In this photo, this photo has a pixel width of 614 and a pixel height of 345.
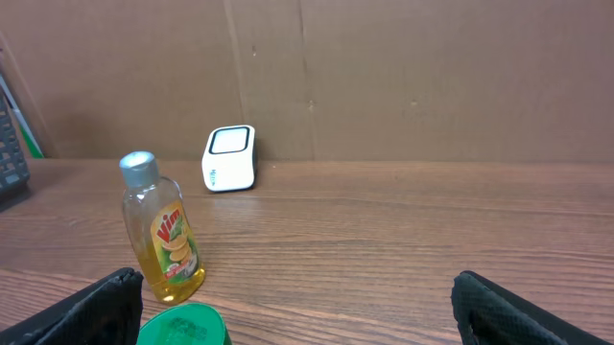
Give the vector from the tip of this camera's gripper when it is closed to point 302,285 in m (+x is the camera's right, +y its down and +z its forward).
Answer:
(-0.002, 0.091, 0.248)

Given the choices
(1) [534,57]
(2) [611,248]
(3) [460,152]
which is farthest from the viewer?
(3) [460,152]

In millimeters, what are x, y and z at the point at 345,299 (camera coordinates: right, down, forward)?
(43, 132, 319)

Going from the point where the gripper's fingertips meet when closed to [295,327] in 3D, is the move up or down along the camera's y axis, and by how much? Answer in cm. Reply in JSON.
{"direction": "down", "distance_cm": 11.4}

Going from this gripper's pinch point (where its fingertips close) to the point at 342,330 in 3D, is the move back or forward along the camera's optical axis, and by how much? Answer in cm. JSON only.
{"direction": "forward", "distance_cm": 19.3}

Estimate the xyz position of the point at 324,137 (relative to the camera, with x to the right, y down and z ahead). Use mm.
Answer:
(41, -68, 630)

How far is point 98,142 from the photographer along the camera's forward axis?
808mm

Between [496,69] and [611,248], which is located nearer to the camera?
[611,248]

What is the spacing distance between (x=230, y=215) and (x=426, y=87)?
0.40 metres

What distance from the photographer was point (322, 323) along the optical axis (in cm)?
29.6

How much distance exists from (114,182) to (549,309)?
73.3 cm

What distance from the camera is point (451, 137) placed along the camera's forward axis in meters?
0.56

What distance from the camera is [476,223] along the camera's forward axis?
40.8cm

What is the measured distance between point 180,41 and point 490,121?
60.4cm

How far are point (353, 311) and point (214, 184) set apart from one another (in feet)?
1.11

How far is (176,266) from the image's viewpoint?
32.3 centimetres

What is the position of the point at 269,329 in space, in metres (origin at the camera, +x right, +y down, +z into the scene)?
(-0.034, 0.151, 0.296)

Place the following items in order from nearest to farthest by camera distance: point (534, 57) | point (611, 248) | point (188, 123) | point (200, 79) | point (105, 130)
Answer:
point (611, 248) → point (534, 57) → point (200, 79) → point (188, 123) → point (105, 130)

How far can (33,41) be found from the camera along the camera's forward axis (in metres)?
0.73

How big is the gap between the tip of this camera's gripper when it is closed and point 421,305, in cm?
25.6

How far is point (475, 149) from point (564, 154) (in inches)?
5.51

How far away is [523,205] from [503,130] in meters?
0.16

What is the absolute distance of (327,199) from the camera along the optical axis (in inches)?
19.81

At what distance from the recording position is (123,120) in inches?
29.67

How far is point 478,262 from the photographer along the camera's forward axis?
1.134ft

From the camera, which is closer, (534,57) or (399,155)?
(534,57)
